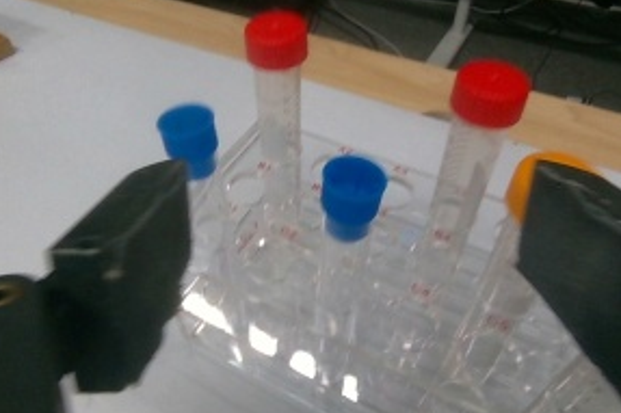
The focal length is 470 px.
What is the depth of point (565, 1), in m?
1.836
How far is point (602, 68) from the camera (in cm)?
150.6
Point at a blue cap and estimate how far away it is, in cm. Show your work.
Position in the image: (351, 174)
Endpoints: (349, 241), (356, 157)
Size in pixels = sqrt((356 - 349)^2 + (241 - 157)^2) = 84 px
Real size: about 2.3 cm
Distance from the camera = focal length * real size / size in pixels = 470 * 2.3 / 84 = 12.9 cm
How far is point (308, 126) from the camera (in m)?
0.316
